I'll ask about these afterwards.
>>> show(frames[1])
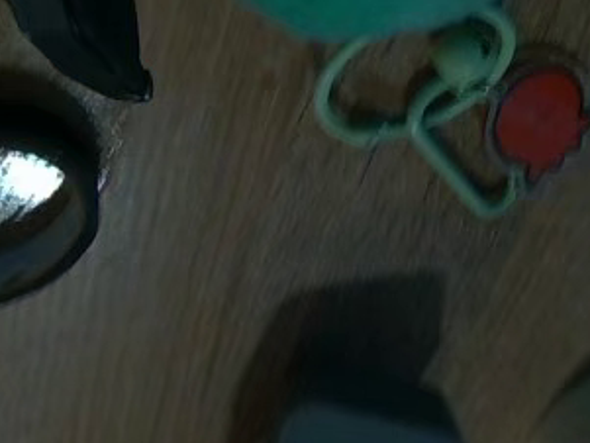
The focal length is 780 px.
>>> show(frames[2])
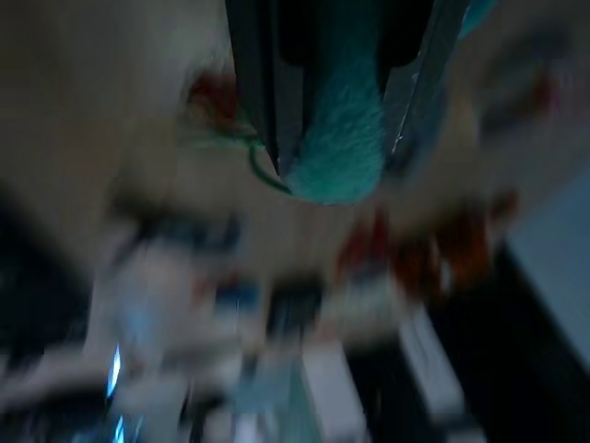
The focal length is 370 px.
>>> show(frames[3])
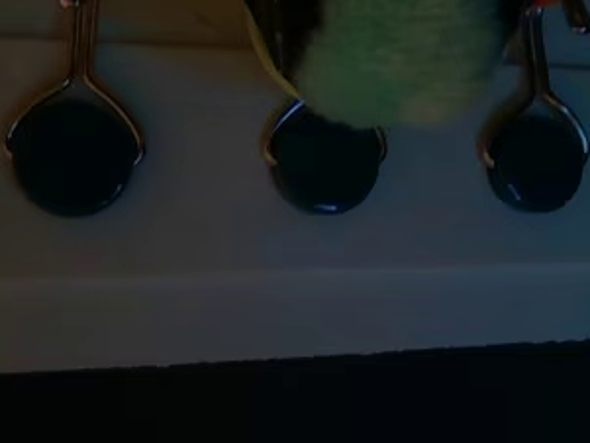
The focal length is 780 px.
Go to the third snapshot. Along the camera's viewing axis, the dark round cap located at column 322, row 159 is 14.1 cm out.
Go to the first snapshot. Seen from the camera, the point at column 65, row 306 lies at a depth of 19.7 cm.
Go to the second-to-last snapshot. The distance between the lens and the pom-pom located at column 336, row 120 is 8.0 cm.
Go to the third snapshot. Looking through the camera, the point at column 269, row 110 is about 14.0 cm away.
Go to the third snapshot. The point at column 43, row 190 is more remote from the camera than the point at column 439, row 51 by 5.2 cm.
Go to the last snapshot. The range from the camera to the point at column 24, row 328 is 13.2 cm.
